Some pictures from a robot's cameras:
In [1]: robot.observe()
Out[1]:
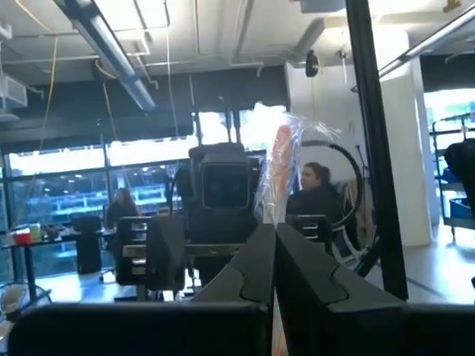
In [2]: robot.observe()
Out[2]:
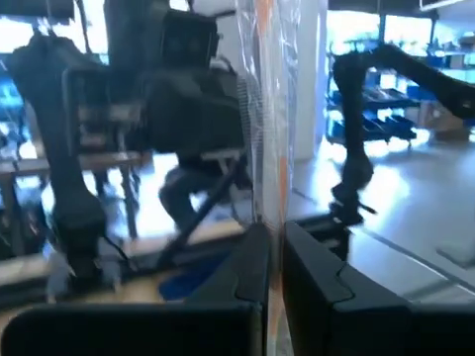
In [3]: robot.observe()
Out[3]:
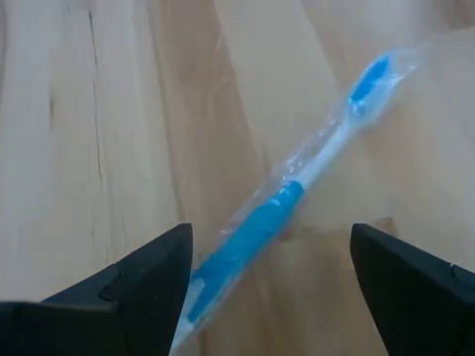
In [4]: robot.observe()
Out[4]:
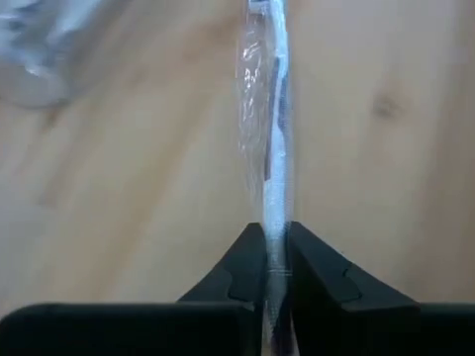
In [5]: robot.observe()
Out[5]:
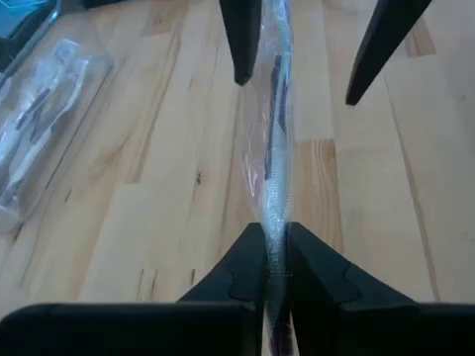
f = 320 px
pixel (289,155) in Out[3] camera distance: 0.13 m
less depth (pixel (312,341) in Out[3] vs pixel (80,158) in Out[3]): pixel (312,341) in Out[3]
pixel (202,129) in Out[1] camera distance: 4.66 m
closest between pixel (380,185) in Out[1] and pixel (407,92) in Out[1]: pixel (380,185) in Out[1]
